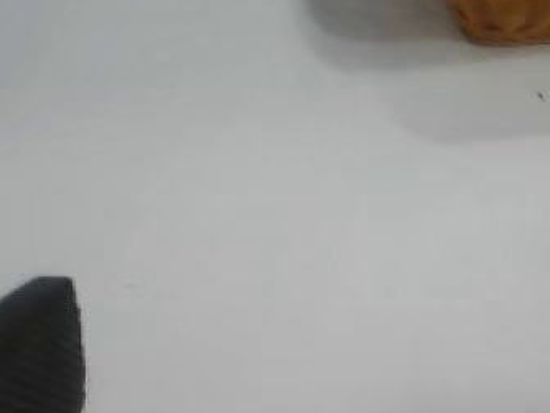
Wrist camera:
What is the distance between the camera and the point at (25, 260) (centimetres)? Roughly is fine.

38 centimetres.

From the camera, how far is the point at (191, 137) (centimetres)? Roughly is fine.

41 centimetres.

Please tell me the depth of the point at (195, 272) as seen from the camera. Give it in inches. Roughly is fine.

15 inches.

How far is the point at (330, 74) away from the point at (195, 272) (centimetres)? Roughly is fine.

12 centimetres.

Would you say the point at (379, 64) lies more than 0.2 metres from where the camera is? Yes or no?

Yes.

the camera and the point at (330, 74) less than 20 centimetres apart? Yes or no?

No.

